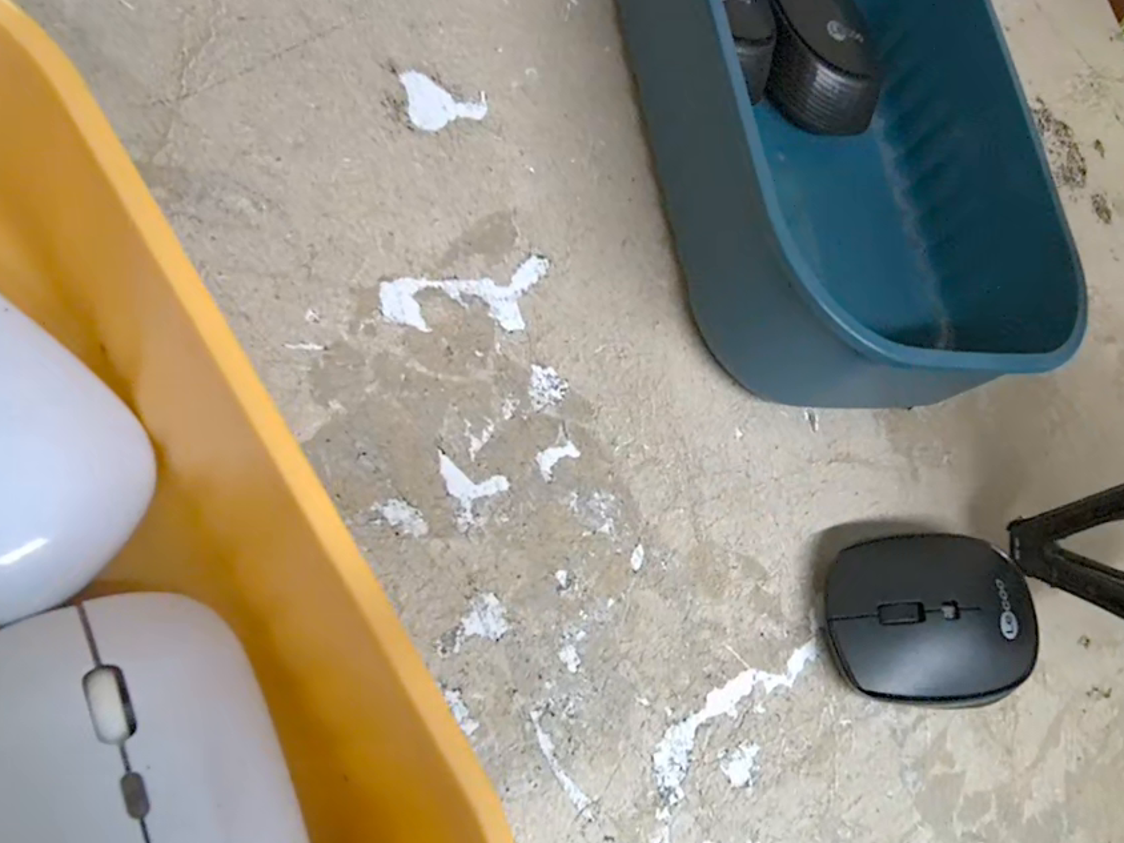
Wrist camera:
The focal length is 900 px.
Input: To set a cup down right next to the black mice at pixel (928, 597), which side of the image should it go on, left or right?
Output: Right.
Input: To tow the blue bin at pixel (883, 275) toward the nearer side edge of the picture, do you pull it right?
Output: Yes.
